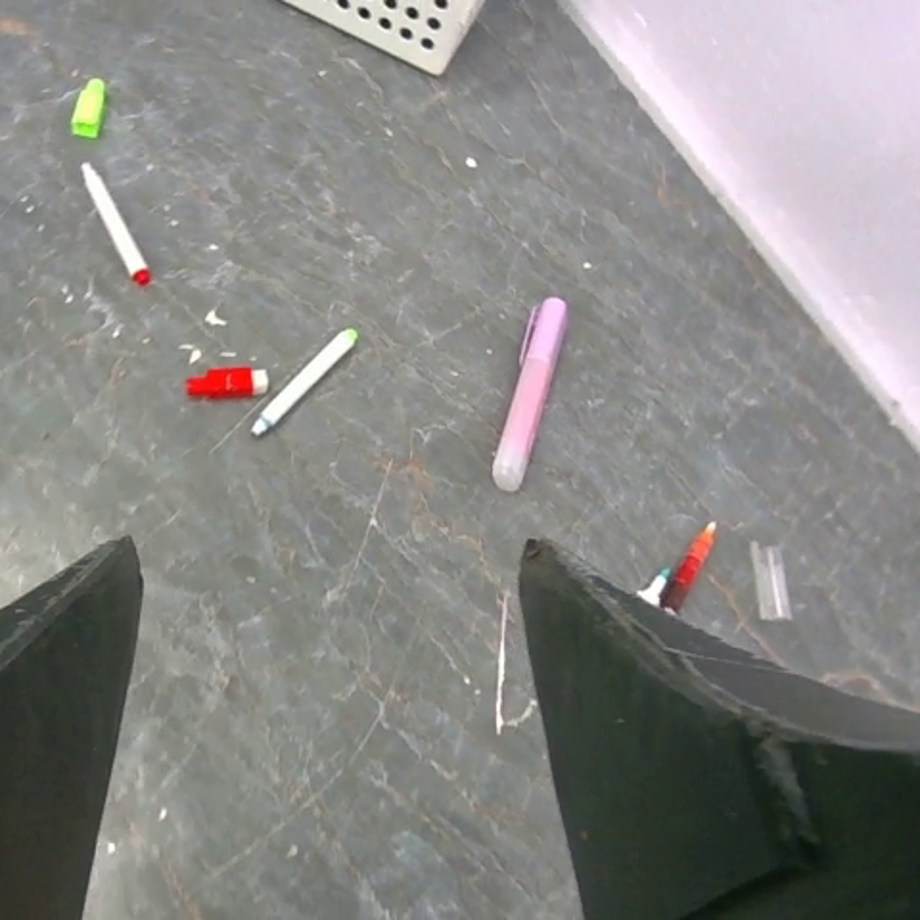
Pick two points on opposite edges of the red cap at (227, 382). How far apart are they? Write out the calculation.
Physical span ≈ 4.1 cm
Opposite edges: (186, 385), (266, 380)
Span in the image = √((266 − 186)² + (385 − 380)²) = 80 px
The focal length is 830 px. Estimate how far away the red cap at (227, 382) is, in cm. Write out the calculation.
Distance from the camera = focal length × physical span ÷ span in the image = 830 × 4.1 ÷ 80 = 42.5 cm
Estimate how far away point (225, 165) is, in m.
0.485
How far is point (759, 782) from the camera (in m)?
0.065
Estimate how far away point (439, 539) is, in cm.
42.2
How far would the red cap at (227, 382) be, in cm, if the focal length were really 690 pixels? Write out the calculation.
Distance from the camera = focal length × physical span ÷ span in the image = 690 × 4.1 ÷ 80 = 35.4 cm
